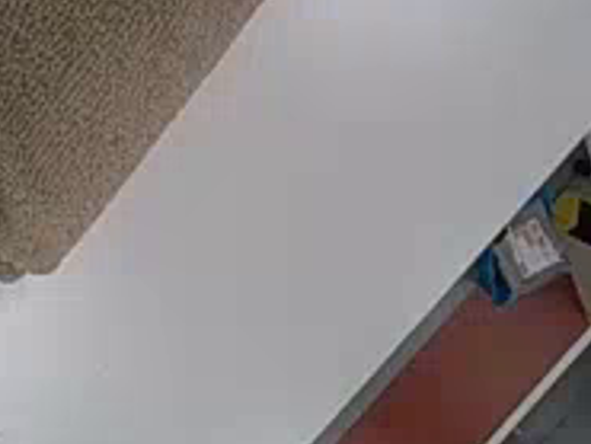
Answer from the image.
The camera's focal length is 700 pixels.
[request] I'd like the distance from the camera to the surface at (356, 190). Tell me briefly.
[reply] 34.9 centimetres or so.
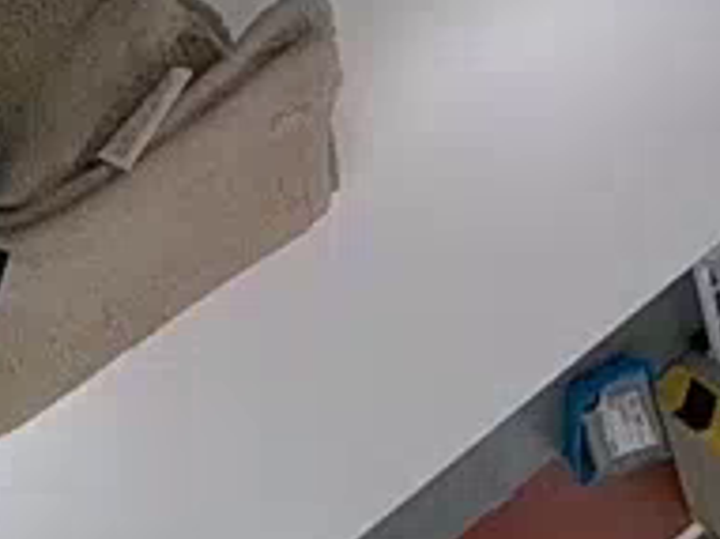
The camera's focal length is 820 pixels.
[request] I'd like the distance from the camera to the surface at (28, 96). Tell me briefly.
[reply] 27.1 centimetres or so.
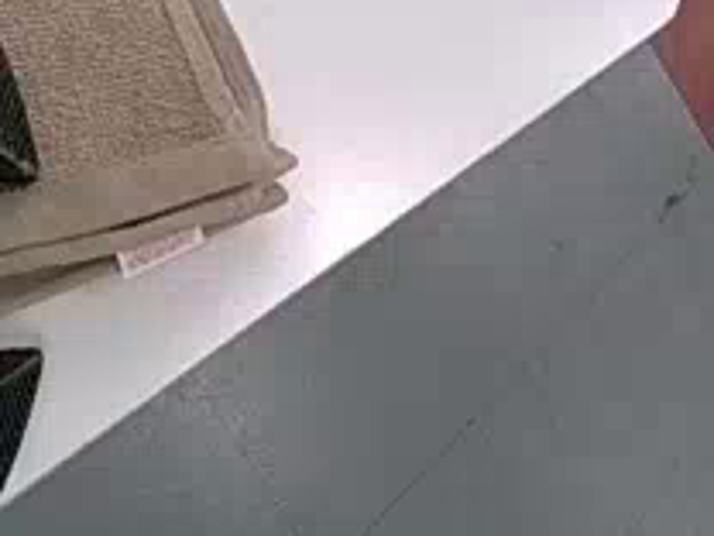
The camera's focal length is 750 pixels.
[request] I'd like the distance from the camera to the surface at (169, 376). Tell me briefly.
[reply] 21.7 centimetres or so.
